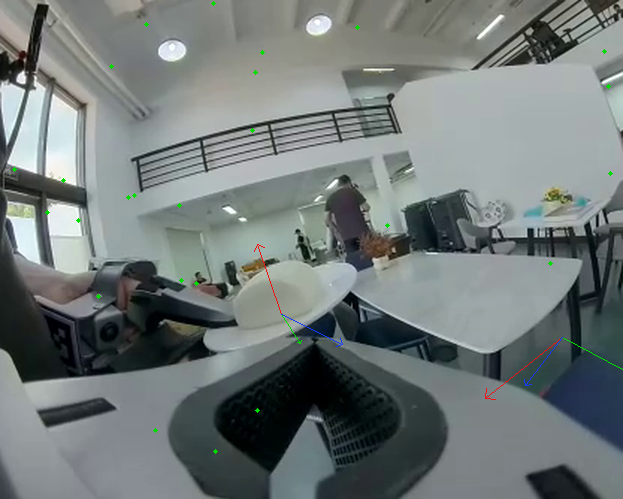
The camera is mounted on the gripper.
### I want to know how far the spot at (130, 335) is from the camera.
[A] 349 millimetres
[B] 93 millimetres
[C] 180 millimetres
C

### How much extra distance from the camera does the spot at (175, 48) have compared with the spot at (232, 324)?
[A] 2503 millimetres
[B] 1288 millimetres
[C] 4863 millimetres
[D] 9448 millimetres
A

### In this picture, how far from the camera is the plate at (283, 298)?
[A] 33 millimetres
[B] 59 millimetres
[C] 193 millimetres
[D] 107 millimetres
C

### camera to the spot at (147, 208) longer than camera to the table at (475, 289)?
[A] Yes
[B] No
A

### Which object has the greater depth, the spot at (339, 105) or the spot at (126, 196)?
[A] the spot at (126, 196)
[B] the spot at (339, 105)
B

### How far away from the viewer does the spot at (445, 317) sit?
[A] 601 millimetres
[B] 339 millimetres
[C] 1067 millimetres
A

